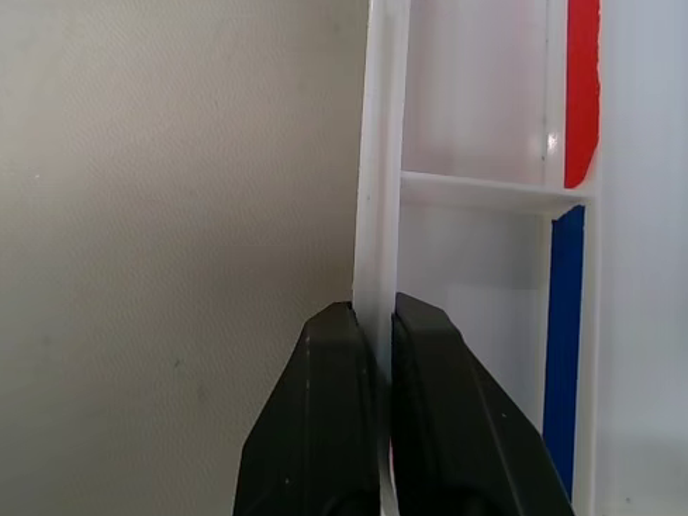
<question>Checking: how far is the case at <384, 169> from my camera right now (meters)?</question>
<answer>0.092 m</answer>
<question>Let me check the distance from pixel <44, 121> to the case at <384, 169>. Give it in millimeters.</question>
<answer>69 mm</answer>
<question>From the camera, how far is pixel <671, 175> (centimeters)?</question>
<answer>12.0 cm</answer>
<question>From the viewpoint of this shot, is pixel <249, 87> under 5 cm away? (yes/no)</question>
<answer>No</answer>
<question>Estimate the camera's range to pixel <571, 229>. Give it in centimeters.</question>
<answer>11.3 cm</answer>
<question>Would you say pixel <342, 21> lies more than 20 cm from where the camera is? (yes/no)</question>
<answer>No</answer>
